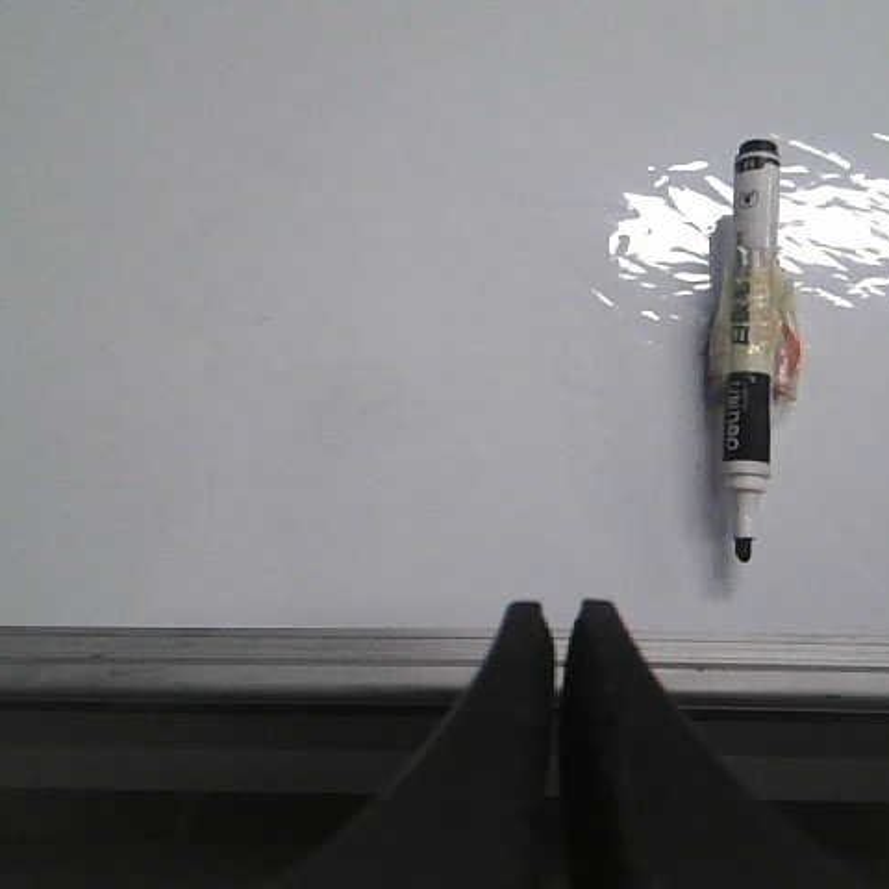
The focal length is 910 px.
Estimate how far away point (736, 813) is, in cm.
7.0
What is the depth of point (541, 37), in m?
0.343
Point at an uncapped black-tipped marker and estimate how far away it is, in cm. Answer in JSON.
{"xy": [745, 354], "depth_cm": 28.0}
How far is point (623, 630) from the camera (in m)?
0.104
